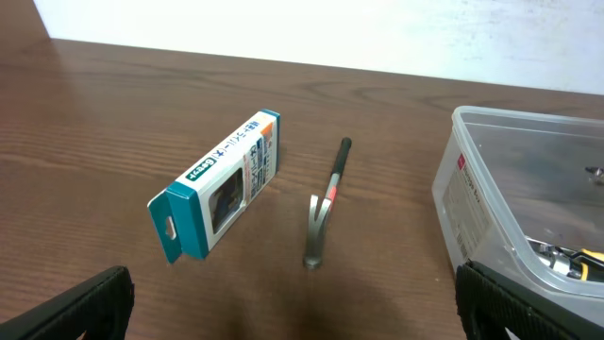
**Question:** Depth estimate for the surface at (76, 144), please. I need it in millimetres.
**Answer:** 369

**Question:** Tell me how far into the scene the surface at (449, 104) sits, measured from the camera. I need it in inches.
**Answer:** 20

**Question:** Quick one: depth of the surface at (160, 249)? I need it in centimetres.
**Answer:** 27

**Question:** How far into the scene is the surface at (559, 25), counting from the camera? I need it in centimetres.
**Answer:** 51

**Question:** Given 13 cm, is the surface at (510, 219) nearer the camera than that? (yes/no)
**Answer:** No

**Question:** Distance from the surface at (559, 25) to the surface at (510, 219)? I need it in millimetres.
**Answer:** 515

